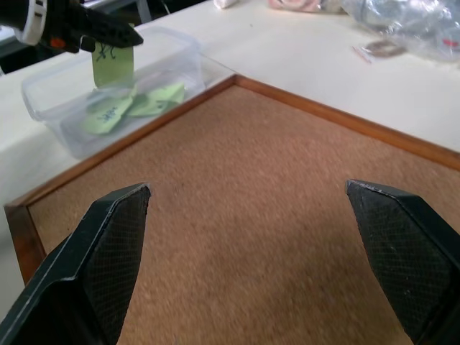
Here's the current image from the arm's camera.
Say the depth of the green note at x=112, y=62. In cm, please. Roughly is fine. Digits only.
33
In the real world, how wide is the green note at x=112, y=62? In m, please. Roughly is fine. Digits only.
0.05
